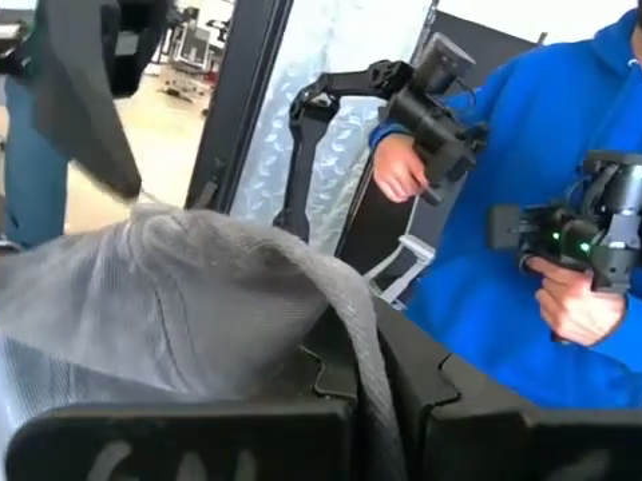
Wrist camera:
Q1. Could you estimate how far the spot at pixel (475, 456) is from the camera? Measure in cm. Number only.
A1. 4.4

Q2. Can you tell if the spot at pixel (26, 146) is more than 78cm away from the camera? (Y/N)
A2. Y

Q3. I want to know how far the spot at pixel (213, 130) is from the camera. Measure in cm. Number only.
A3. 265.6

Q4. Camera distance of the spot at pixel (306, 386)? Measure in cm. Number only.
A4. 6.3

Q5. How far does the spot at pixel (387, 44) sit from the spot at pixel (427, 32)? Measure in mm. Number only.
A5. 218

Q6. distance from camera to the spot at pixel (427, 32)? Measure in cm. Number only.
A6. 228.6

